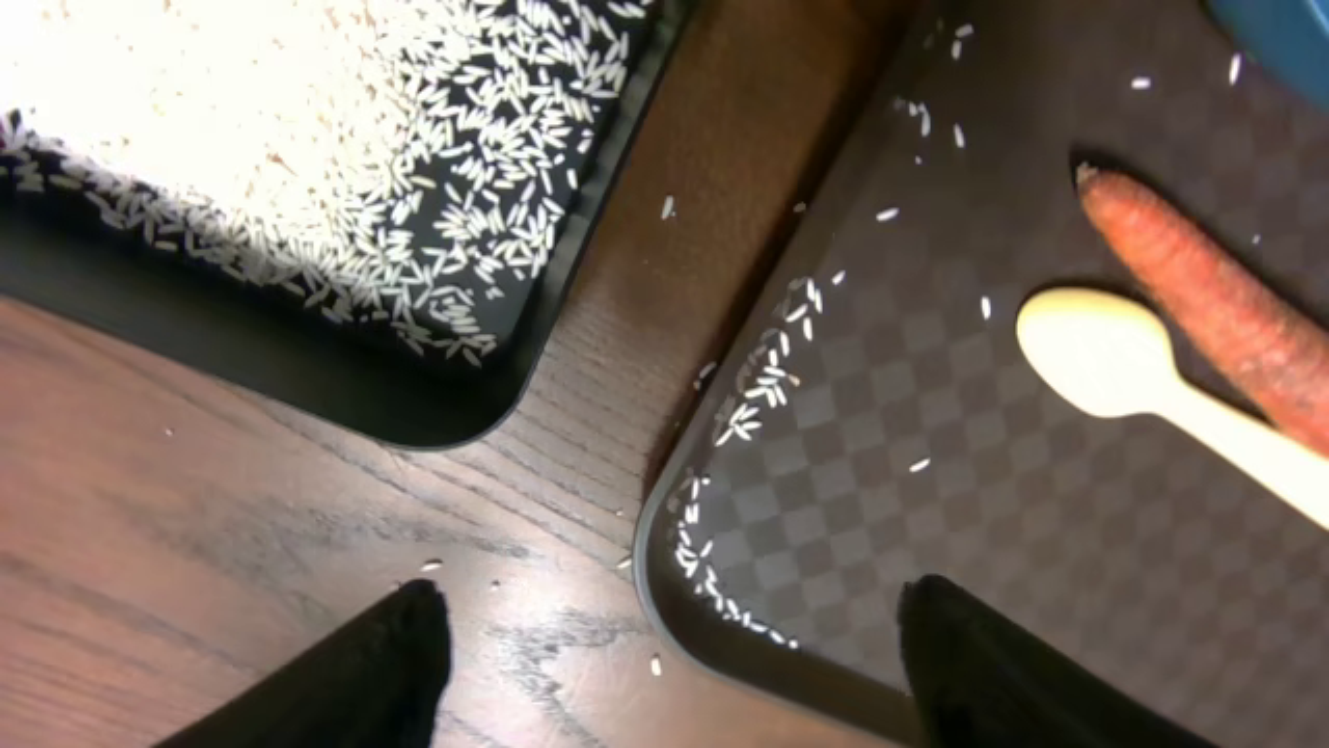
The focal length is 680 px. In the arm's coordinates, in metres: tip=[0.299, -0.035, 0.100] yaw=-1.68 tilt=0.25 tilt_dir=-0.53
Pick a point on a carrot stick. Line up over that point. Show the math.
Carrot stick: pixel (1257, 339)
Spot straight below the gripper: (630, 407)
Error right in the image ≈ 0.171 m
Error up in the image ≈ 0.024 m
Image right, in the arm's axes = (cos(yaw), sin(yaw)) = (cos(-1.68), sin(-1.68)) = (-0.109, -0.994)
Image up, in the arm's axes = (-sin(yaw), cos(yaw)) = (0.994, -0.109)
Move = error right × image right + error up × image up = 0.171 × (-0.109, -0.994) + 0.024 × (0.994, -0.109) = (0.005, -0.173) m
Goal = tip + move = (0.299, -0.035) + (0.005, -0.173) = (0.304, -0.208) m
Distance to move = √(0.005² + (-0.173)²) = 0.173 m
Lined up before the move (within 0.02 m)? 0.173 ≥ 0.02, so no
